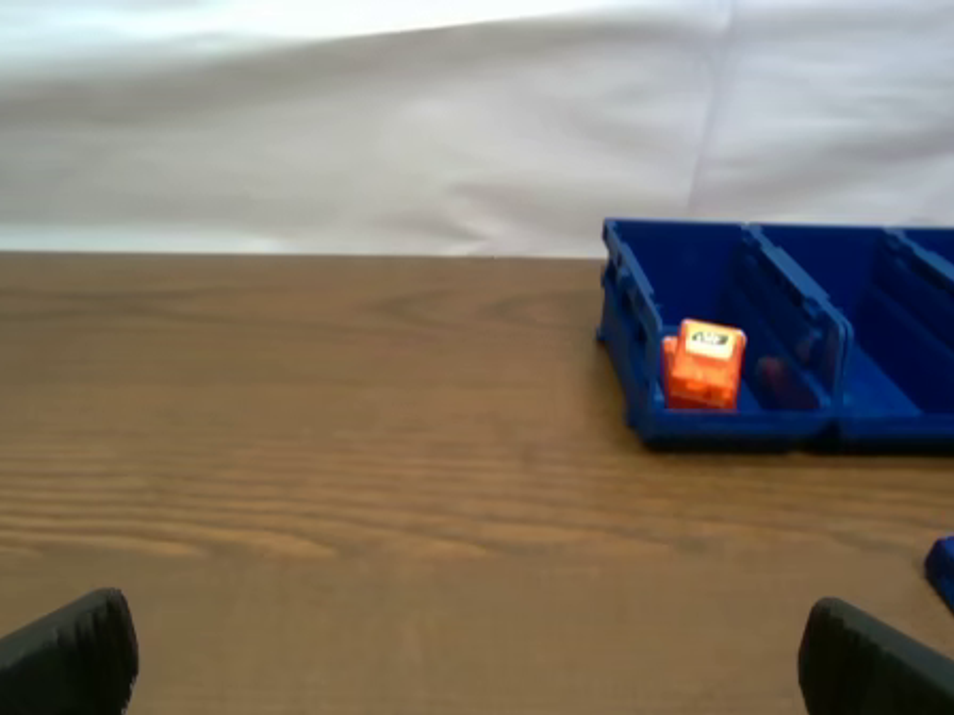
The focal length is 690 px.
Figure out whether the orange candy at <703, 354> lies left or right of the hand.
Right, judging by the image.
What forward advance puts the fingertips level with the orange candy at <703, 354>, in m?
0.294 meters along the approach axis.
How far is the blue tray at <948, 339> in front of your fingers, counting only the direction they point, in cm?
32.2 centimeters or so.
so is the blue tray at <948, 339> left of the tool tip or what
nope
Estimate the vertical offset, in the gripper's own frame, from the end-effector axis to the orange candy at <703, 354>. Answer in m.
It's 0.085 meters down in the gripper's frame.
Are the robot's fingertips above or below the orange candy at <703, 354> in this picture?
The robot's fingertips appear below the orange candy at <703, 354> in the picture.
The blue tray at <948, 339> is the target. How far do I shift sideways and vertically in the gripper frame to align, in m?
Shift 0.272 meters right and 0.083 meters down.
